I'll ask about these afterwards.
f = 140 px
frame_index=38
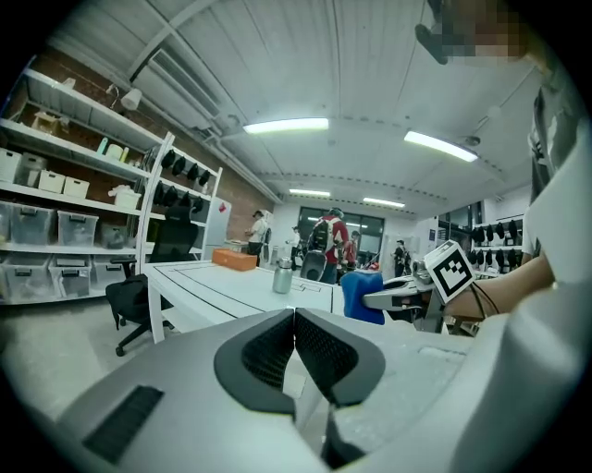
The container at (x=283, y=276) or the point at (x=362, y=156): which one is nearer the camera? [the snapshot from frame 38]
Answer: the container at (x=283, y=276)
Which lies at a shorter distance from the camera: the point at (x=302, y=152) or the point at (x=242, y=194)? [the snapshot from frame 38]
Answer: the point at (x=302, y=152)
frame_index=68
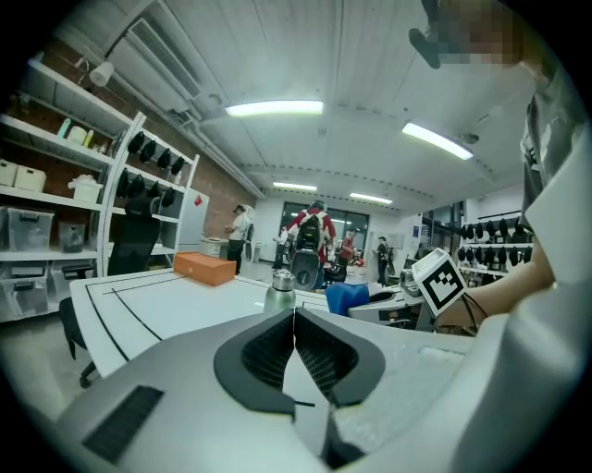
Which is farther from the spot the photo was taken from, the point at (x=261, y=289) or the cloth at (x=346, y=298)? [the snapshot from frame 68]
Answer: the point at (x=261, y=289)
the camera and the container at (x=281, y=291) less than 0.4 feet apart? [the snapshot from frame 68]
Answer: no
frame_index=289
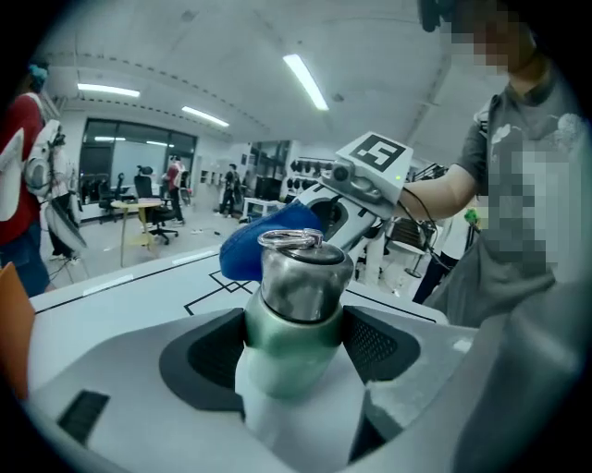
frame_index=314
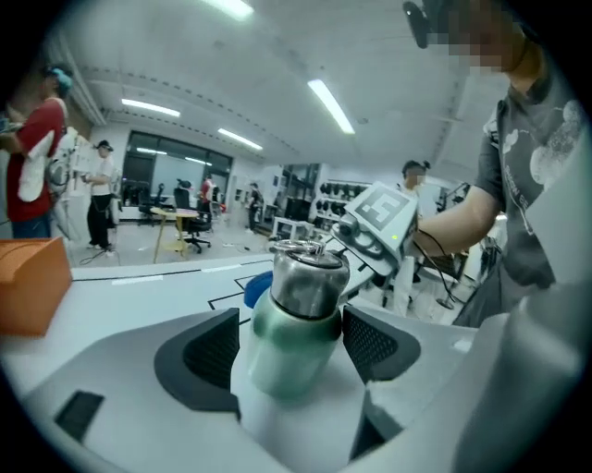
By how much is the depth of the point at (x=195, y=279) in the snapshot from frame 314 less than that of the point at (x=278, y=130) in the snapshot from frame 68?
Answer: 6.4 feet
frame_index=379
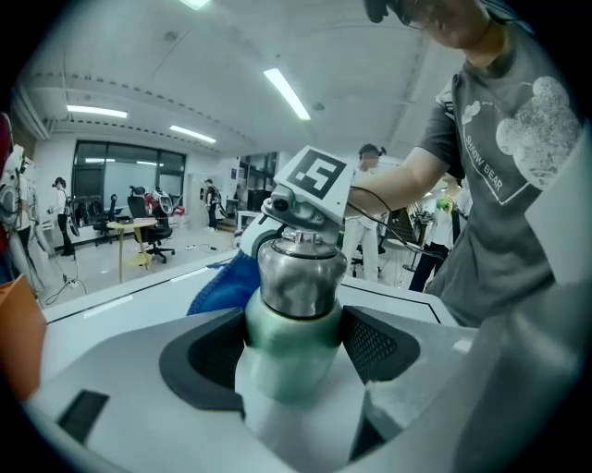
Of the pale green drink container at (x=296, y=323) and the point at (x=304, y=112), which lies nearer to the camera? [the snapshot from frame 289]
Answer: the pale green drink container at (x=296, y=323)
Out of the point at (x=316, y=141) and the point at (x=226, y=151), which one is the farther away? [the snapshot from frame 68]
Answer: the point at (x=226, y=151)
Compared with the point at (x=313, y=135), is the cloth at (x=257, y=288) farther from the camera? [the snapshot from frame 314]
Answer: no
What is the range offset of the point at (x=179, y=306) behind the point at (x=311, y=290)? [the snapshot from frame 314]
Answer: 0.3 feet
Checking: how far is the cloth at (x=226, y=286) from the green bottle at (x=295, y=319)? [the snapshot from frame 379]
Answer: 0.3 feet
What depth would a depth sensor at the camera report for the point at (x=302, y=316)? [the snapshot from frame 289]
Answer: 0.2 feet
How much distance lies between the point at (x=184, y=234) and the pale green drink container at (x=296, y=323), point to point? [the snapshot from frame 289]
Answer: 9.9 feet
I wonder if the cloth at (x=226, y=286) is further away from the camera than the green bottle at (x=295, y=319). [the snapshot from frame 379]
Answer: yes
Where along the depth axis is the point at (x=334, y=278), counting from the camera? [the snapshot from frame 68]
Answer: 8.9 feet
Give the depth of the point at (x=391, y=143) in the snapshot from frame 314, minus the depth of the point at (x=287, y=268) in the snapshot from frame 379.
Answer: 7.3 feet
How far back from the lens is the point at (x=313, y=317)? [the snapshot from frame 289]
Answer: 0.2 feet
